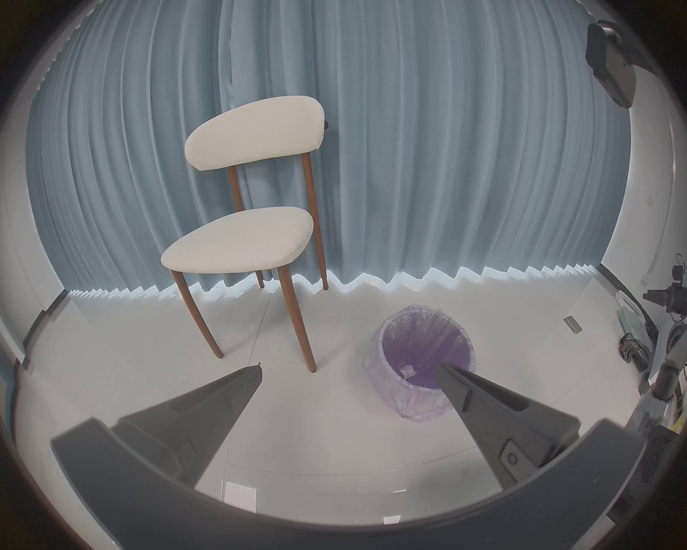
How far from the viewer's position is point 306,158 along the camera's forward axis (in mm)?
551

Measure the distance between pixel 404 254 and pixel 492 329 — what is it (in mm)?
547

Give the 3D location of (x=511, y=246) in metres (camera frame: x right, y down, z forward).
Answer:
(0.973, -0.162, 0.833)

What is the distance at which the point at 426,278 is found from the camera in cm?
96.3

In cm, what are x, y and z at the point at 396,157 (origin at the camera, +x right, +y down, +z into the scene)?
(18.4, -41.0, 56.6)

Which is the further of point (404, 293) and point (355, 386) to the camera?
point (404, 293)

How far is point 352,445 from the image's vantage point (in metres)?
0.390

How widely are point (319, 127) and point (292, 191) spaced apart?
0.309m

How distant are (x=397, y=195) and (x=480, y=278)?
0.740 metres

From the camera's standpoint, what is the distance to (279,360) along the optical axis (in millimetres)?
613

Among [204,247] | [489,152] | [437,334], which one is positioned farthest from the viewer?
[489,152]

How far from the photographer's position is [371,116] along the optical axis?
54.1 centimetres

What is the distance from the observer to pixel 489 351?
58.0 cm

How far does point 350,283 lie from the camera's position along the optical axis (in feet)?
3.127

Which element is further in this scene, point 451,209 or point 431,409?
point 451,209

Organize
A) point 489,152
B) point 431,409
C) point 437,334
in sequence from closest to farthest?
point 431,409 → point 437,334 → point 489,152

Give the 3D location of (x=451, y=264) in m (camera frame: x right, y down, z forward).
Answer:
(0.562, -0.056, 0.878)

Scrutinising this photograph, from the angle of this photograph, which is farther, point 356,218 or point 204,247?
point 356,218

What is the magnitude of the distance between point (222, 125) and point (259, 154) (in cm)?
16.7

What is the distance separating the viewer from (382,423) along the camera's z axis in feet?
1.434

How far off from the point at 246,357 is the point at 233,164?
70.8 centimetres

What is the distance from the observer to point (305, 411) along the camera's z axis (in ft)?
1.542

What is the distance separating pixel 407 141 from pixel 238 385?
816 millimetres
